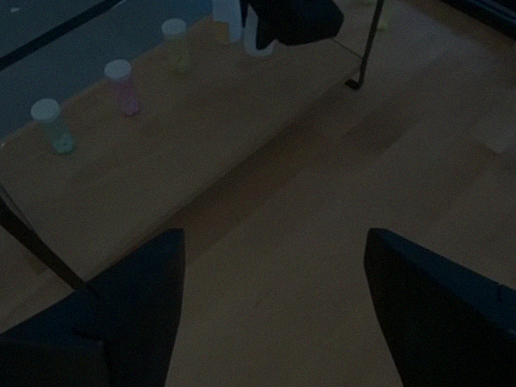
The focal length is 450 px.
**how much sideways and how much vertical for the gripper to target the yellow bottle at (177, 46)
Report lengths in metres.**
0.073 m left and 0.019 m up.

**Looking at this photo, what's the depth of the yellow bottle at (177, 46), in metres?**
Estimated at 0.502 m.

